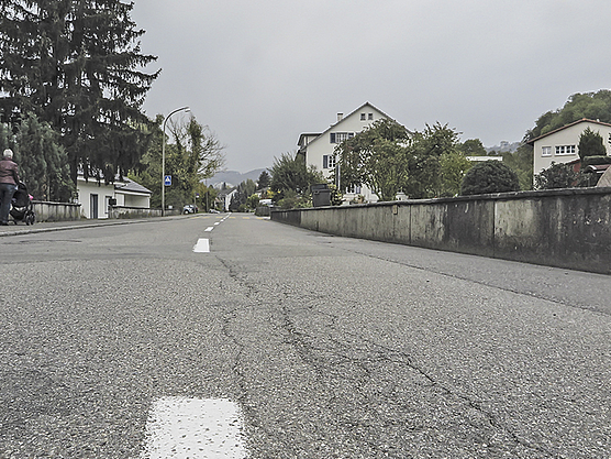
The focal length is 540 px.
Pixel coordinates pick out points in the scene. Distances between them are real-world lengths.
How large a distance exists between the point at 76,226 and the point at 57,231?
9.27 ft

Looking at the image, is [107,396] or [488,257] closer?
[107,396]

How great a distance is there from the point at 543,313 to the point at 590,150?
62715 millimetres

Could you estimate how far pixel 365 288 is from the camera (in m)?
4.91

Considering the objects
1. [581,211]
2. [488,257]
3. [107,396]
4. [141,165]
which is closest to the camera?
[107,396]

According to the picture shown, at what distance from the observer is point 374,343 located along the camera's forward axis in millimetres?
2972

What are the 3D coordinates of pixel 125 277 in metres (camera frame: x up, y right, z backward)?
(-0.48, -1.77, -5.19)

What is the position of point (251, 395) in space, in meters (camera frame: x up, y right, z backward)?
(-0.65, -0.22, -2.11)

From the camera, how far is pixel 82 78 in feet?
107

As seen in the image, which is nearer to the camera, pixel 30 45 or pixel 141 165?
pixel 30 45

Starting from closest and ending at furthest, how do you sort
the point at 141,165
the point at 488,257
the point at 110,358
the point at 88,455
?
the point at 88,455
the point at 110,358
the point at 488,257
the point at 141,165

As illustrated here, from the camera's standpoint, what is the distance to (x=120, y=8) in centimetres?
3317

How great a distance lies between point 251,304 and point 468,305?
5.48 ft

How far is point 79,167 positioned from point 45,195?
1420 centimetres

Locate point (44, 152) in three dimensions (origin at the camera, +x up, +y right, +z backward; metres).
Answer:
(3.40, -11.52, -23.02)

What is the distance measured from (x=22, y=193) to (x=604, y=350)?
16596mm

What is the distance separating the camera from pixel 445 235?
10.6m

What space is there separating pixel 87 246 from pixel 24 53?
26640 millimetres

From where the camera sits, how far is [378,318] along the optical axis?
3644 millimetres

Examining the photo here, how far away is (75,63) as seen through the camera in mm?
30864

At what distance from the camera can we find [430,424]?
1911 mm

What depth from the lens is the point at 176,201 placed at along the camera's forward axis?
62.3 meters
